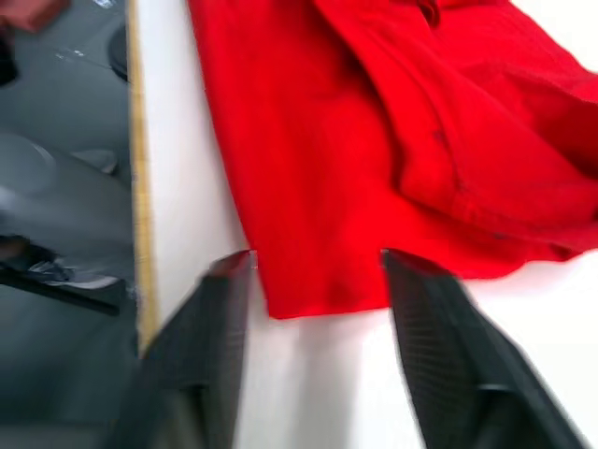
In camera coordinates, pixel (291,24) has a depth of 19.9 cm.
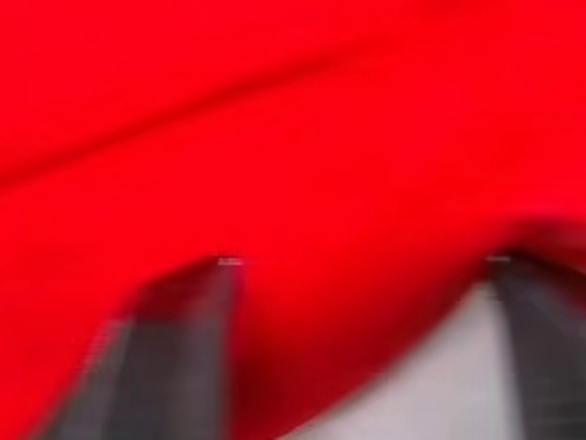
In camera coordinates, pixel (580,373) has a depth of 7.4 cm.
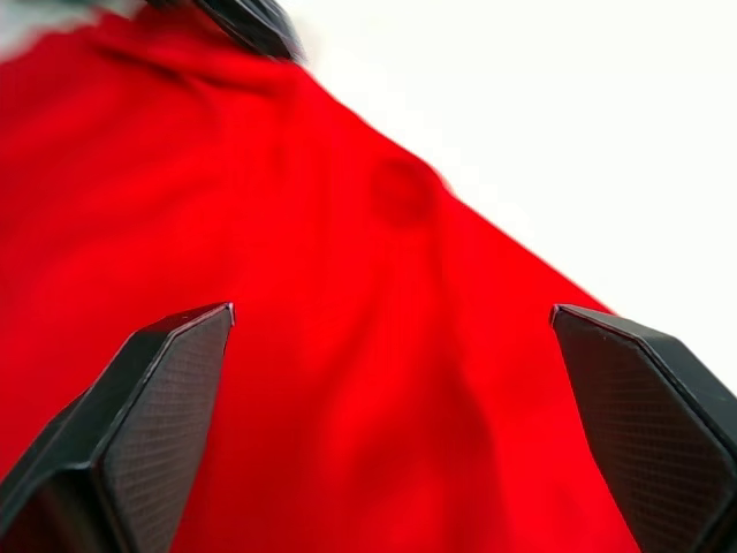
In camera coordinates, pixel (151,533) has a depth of 6.2 cm.
